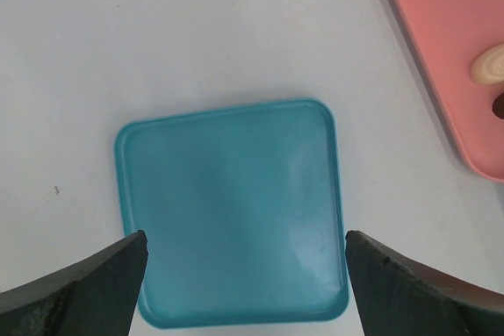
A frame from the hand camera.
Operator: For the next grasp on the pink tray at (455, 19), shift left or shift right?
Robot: Going by the photo, right.
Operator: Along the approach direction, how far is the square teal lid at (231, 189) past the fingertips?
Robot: The square teal lid at (231, 189) is 4.3 in ahead.
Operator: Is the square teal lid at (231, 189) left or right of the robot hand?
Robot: It's left for the square teal lid at (231, 189).
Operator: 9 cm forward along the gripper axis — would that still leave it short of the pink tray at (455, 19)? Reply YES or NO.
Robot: YES
